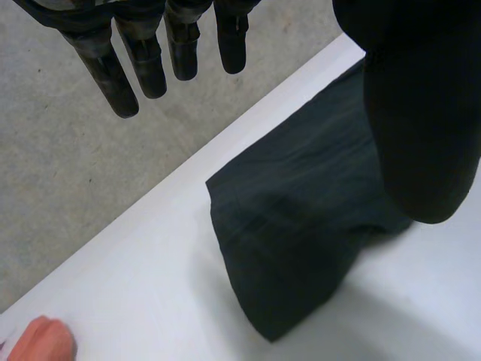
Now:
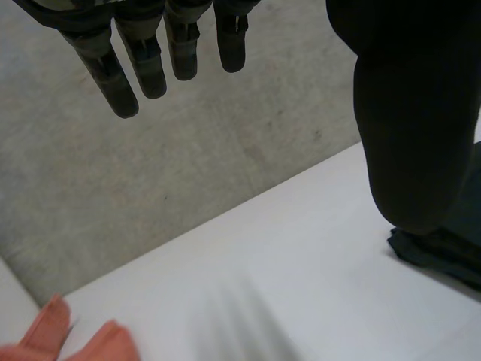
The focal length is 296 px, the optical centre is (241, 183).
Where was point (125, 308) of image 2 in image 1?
[63, 302]
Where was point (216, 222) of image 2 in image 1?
[153, 193]
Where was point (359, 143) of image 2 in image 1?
[282, 82]
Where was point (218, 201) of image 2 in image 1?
[150, 171]
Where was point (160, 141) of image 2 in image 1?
[65, 118]
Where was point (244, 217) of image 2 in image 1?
[179, 179]
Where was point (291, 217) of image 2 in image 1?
[223, 164]
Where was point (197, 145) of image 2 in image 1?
[110, 115]
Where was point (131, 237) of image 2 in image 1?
[62, 231]
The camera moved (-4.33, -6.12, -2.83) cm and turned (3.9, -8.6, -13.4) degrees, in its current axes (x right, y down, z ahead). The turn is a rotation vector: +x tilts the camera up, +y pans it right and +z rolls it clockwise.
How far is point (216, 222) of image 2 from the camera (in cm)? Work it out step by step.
Same point in image 1: (153, 193)
Lens distortion: small
Without the rotation = (153, 193) rotated by (-3.9, 8.6, 13.4) degrees = (197, 197)
Shift in y = 197 - 222 = -25 px
Pixels from centre = 197 - 183 = 14 px
Depth = (focal length × move down - pixels from centre × move ahead) / shift = (296 × (-6.12) - 14 × (-2.83)) / (-25) = (-1811.52 - (-39.62)) / (-25) = -1771.9 / (-25) = 70.9 cm
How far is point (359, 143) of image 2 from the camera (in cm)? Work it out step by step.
Same point in image 1: (282, 82)
Lens distortion: small
Without the rotation = (282, 82) rotated by (-3.9, 8.6, 13.4) degrees = (348, 118)
Shift in y = 118 - 143 = -25 px
Pixels from centre = 118 - 183 = -65 px
Depth = (focal length × move down - pixels from centre × move ahead) / shift = (296 × (-6.12) - (-65) × (-2.83)) / (-25) = (-1811.52 - 183.95) / (-25) = -1995.47 / (-25) = 79.8 cm
